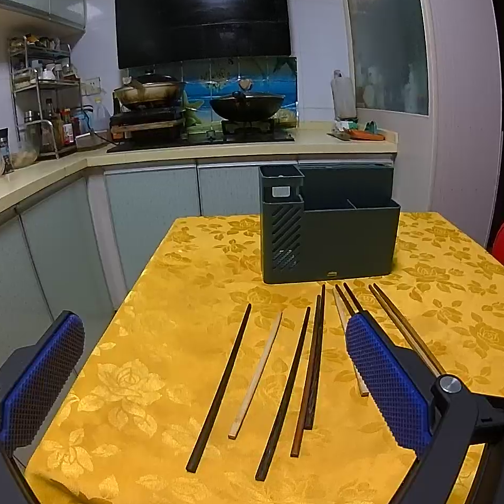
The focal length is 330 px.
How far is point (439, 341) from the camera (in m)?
0.303
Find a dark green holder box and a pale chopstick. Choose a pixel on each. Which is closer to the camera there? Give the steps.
Dark green holder box: pixel (329, 221), depth ≈ 43.2 cm
Pale chopstick: pixel (273, 333), depth ≈ 36.8 cm
Compare the depths: 36.8 < 43.2
Closer: pale chopstick
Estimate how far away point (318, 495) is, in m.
0.174
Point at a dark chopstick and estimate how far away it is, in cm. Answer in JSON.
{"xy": [193, 462], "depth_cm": 21.4}
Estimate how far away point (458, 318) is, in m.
0.331
